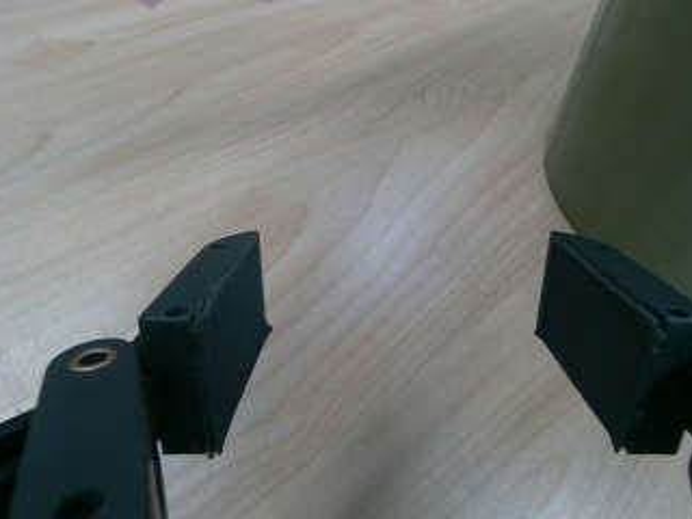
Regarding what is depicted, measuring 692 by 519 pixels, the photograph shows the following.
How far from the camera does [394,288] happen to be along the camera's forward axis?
0.564 ft

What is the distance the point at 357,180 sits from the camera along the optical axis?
205 millimetres

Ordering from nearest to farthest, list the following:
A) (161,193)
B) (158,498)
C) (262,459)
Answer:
(158,498) < (262,459) < (161,193)

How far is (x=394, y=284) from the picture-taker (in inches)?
6.82

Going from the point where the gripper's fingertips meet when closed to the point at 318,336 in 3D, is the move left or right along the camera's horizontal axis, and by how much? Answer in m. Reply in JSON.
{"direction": "left", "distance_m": 0.024}

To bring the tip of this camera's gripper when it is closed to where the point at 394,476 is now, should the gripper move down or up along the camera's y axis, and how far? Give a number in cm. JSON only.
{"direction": "down", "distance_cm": 5.5}

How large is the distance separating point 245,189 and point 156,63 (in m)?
0.105

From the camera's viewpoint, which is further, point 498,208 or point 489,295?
point 498,208

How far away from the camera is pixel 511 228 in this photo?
7.66 inches

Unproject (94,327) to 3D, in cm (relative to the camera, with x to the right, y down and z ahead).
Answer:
(-8.1, 2.2, 15.5)

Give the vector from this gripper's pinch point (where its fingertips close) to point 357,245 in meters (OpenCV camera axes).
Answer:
(-0.010, -0.013, 0.070)

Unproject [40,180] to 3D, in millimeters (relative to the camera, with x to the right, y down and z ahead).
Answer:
(-122, -31, 192)

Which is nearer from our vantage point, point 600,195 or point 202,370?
point 202,370

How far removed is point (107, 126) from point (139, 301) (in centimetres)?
9.8

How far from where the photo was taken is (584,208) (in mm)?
187

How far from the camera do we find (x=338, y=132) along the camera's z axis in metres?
0.224

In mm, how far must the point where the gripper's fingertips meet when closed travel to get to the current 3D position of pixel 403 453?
55

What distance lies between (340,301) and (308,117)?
0.106 meters

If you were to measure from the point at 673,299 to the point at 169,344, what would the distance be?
0.262 feet

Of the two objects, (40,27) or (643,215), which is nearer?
(643,215)

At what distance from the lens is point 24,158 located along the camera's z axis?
19.9 cm

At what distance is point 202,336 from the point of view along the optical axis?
0.074m

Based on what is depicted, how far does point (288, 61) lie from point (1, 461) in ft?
0.780

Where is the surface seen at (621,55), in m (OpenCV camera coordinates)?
(0.093, -0.069, 0.153)

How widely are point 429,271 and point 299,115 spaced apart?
0.346ft

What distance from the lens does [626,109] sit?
0.156m

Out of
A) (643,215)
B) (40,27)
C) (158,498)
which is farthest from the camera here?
(40,27)
